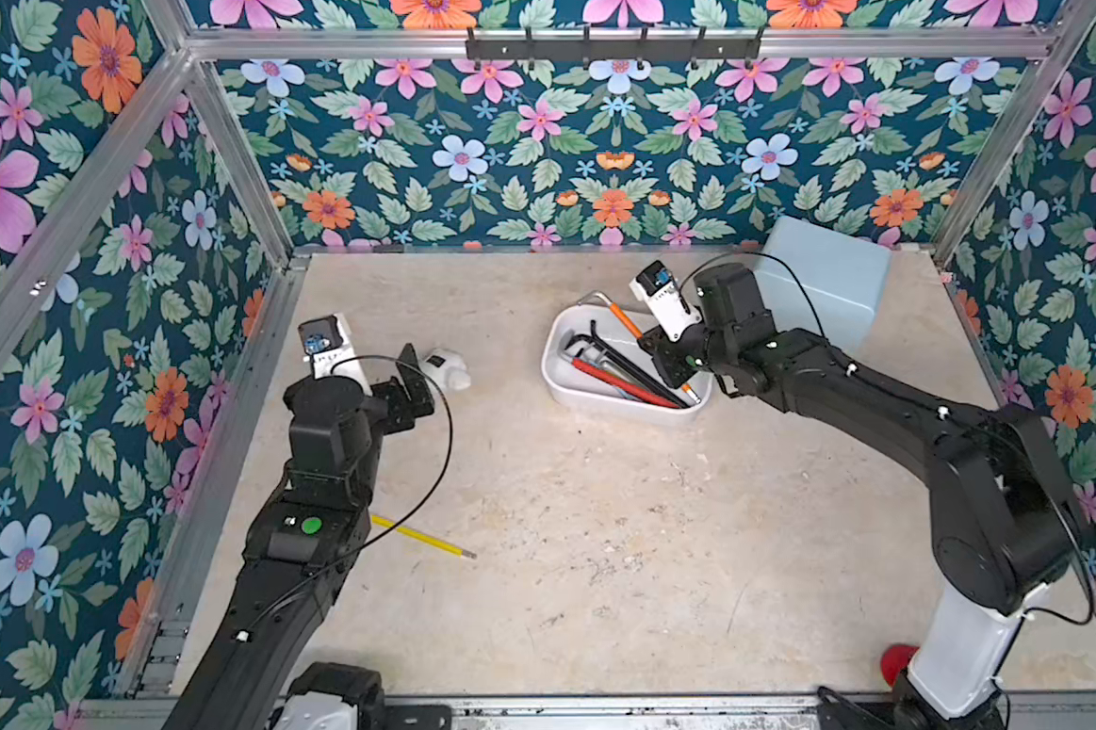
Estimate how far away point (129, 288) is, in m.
0.88
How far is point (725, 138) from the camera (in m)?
1.09
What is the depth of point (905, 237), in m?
1.25
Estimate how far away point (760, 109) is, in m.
1.05
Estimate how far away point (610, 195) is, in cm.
117.5
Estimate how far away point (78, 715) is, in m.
0.78
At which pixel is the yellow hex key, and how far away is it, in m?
(457, 550), 0.895 m
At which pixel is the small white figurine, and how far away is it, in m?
(446, 365), 1.028 m
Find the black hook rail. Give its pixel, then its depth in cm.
(607, 43), 93.6 cm
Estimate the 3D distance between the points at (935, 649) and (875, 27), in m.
0.77
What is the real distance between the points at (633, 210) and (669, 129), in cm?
16.9
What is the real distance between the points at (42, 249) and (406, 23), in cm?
51.3
